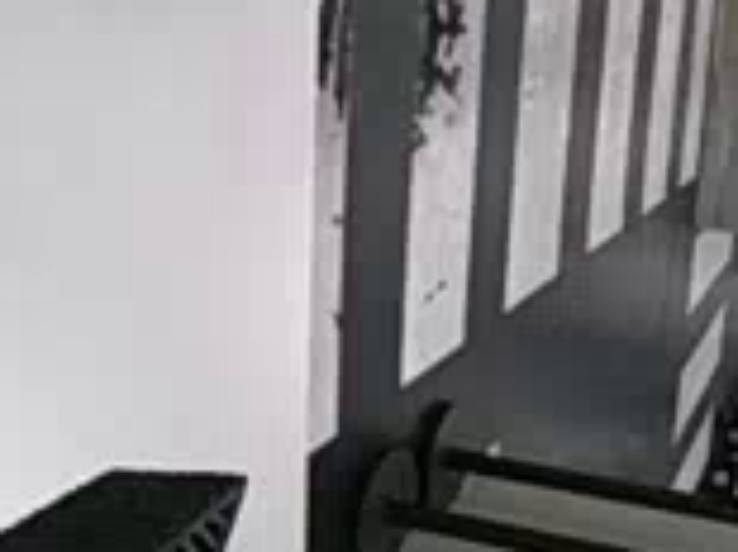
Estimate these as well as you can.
I'm wondering how far point (502,354) is from point (235,192). Report lengths in metres.
=> 2.87 meters.
What distance is point (435,2) from the camera at in metres?
=> 2.53 meters.
Range to point (311,511) in metres?
=> 2.42 meters.
Which of point (235,192) and point (88,11) is at the front, depth-wise?
=> Point (88,11).
